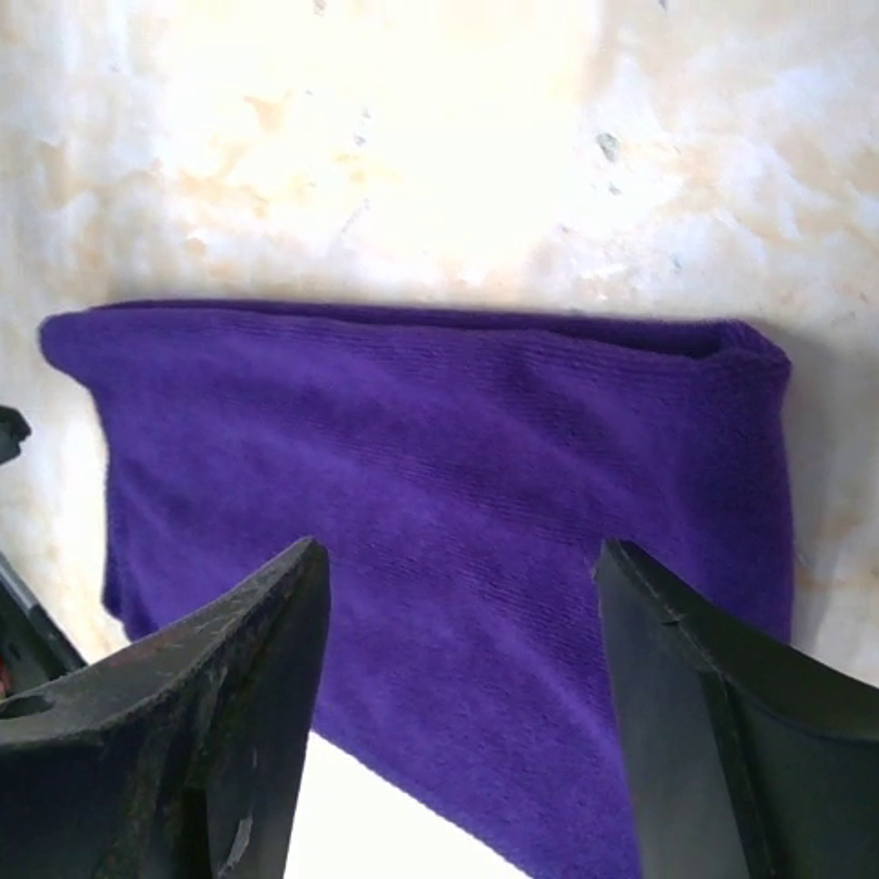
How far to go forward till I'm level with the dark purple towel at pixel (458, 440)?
That'd be 5.3 cm.
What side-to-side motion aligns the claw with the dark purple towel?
Roughly 0.4 cm to the left.
